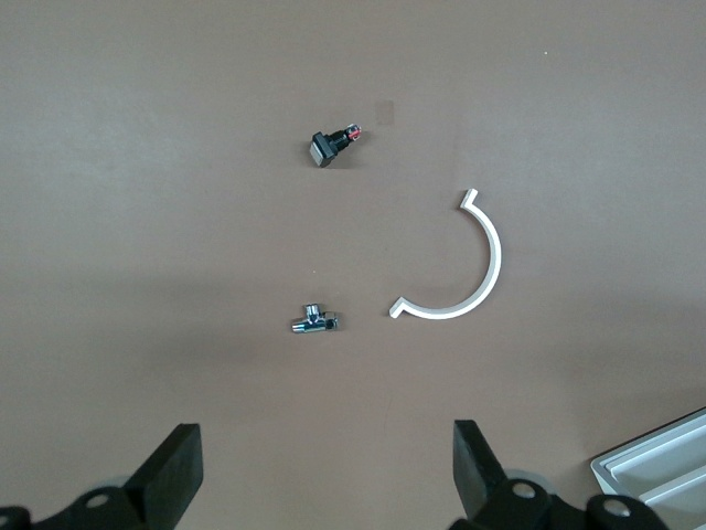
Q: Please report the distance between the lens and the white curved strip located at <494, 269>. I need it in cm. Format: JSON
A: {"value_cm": 55.5}
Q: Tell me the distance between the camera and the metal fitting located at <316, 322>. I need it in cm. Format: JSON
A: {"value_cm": 56.0}
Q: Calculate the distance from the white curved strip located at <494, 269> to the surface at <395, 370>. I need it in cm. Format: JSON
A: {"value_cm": 19.0}
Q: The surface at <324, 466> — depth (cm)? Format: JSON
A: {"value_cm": 60.9}
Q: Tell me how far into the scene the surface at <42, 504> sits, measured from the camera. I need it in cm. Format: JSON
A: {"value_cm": 61.6}
